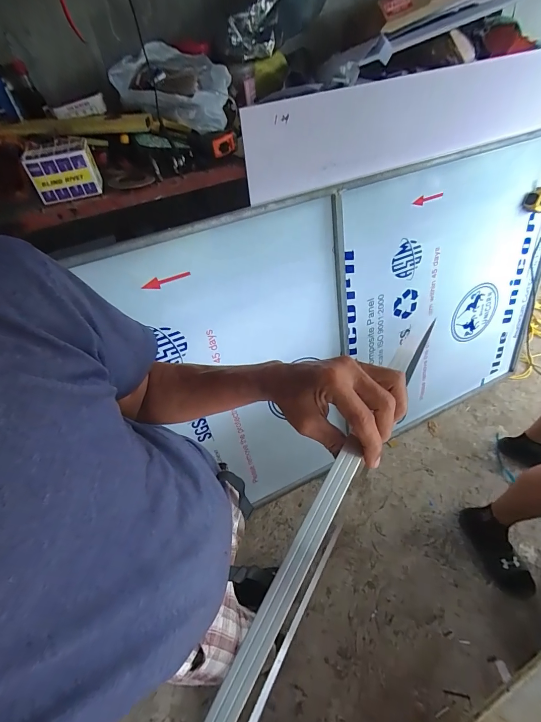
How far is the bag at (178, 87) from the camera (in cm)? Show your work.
Edge pixels: (107, 72), (225, 111)
Real size ≈ 29.2 cm
Apparent size = sqrt((225 - 107)^2 + (111 - 72)^2) = 124 px
Focal length ≈ 340 px
Depth = focal length * real size / apparent size = 340 * 29.2 / 124 = 80.1 cm
